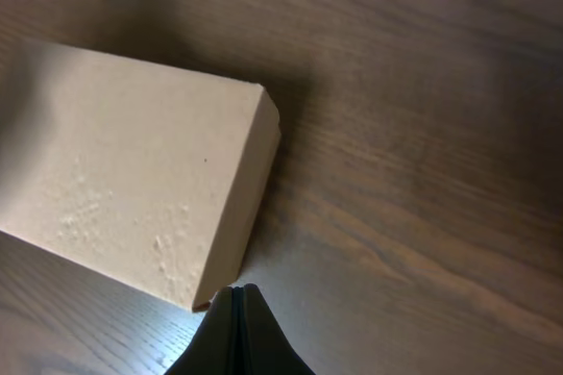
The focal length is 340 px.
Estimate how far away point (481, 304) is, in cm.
24.2
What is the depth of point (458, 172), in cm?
26.0
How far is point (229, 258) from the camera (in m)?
0.24
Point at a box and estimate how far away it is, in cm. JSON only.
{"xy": [133, 141], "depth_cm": 21.0}
